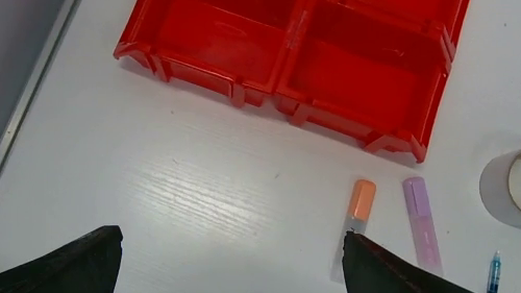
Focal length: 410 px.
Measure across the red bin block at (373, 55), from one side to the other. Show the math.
Actual span ≈ 12.7 cm
Edge pixels: (347, 133), (388, 13)
Span in the image = √((388 - 347)² + (133 - 13)²) = 127 px
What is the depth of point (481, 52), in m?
0.495
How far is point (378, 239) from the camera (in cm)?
46.3
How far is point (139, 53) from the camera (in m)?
0.418
